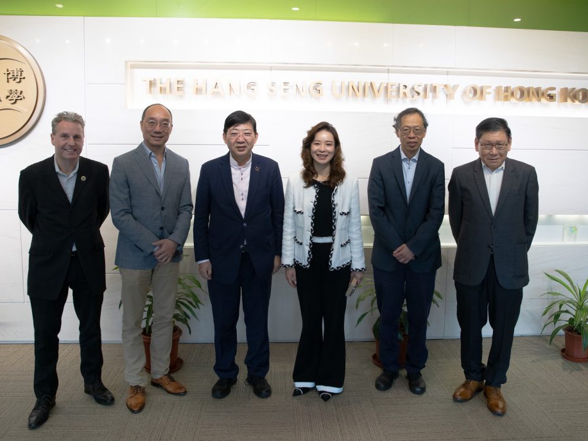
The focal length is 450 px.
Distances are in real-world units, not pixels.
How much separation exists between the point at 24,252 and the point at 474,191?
142 inches

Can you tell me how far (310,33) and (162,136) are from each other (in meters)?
1.64

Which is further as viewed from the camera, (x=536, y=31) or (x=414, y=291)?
(x=536, y=31)

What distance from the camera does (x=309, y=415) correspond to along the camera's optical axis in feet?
9.21

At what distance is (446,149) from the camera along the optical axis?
3.90 metres

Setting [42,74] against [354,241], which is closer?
[354,241]

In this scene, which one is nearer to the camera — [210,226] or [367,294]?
[210,226]

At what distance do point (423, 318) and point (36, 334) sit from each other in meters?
2.49

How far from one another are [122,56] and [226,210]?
1789 mm

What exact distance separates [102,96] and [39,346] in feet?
6.64

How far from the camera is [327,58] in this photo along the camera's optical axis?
373cm

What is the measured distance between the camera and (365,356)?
3694 mm

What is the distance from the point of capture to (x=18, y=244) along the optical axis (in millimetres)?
3787

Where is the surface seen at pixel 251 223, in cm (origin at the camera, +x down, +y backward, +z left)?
(2, -284, 27)

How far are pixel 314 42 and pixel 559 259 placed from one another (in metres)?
2.94

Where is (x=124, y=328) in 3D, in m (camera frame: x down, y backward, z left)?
(0.71, -2.92, 1.11)

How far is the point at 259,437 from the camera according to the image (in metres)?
2.58

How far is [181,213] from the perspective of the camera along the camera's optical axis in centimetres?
296

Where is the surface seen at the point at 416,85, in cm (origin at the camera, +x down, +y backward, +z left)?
(-116, -386, -105)

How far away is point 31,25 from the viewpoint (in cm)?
360

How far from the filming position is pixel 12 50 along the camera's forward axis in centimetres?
358
